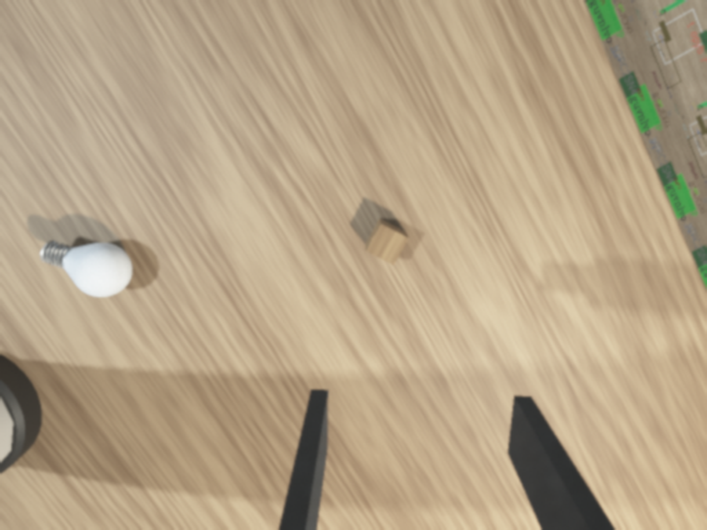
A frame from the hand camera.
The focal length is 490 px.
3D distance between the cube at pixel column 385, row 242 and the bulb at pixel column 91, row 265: 16.2 cm
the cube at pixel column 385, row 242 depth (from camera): 27.2 cm
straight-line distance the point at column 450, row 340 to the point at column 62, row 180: 25.1 cm
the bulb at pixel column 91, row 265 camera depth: 26.6 cm
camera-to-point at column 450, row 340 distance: 30.5 cm
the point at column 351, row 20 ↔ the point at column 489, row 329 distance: 19.6 cm
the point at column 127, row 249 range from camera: 29.4 cm
